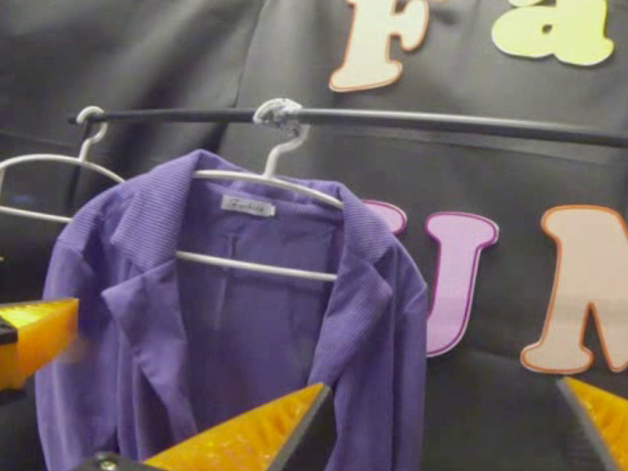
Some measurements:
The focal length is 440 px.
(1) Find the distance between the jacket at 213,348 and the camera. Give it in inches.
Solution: 17.3 inches
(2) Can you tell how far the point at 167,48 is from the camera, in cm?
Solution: 84.9 centimetres
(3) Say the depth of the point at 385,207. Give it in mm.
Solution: 788 millimetres
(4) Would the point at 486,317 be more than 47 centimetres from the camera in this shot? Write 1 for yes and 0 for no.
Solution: 1
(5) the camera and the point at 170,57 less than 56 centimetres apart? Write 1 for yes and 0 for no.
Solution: 0
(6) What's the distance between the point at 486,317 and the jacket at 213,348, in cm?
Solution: 45.8 centimetres
